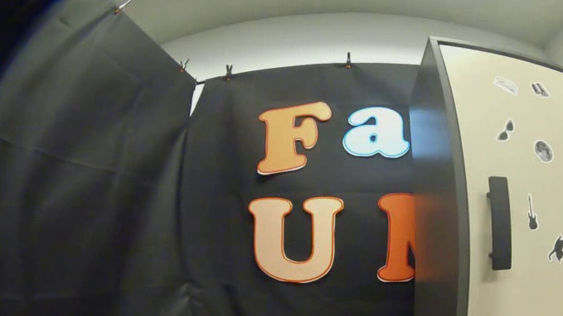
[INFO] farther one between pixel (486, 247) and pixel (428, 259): Pixel (428, 259).
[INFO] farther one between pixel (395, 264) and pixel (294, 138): Pixel (294, 138).
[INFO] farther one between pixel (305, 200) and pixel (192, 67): Pixel (192, 67).
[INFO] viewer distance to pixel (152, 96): 1.03 m.
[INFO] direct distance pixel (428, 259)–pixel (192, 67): 1.56 m.
